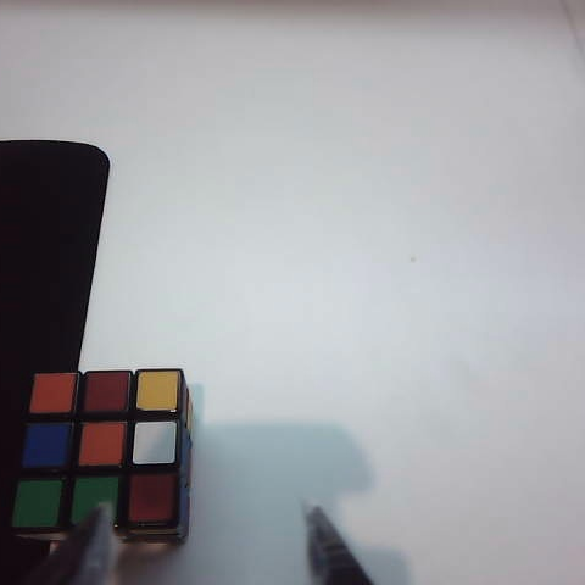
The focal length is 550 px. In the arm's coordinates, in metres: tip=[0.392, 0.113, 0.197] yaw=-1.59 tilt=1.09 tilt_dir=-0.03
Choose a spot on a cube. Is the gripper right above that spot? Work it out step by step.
Cube: pixel (106, 432)
Going straight down, the gripper lands at: (234, 575)
Error right in the image ≈ -0.048 m
Error up in the image ≈ 0.042 m
Image right, in the arm's axes = (cos(yaw), sin(yaw)) = (cos(-1.59), sin(-1.59)) = (-0.019, -1.000)
Image up, in the arm's axes = (-sin(yaw), cos(yaw)) = (1.000, -0.019)
Move = error right * image right + error up * image up = -0.048 * (-0.019, -1.000) + 0.042 * (1.000, -0.019) = (0.043, 0.047) m
Target = tip + move = (0.392, 0.113) + (0.043, 0.047) = (0.435, 0.160) m
Length of the move = sqrt(0.043^2 + 0.047^2) = 0.064 m
Lined up (within 0.02 m)? 0.064 >= 0.02, so no
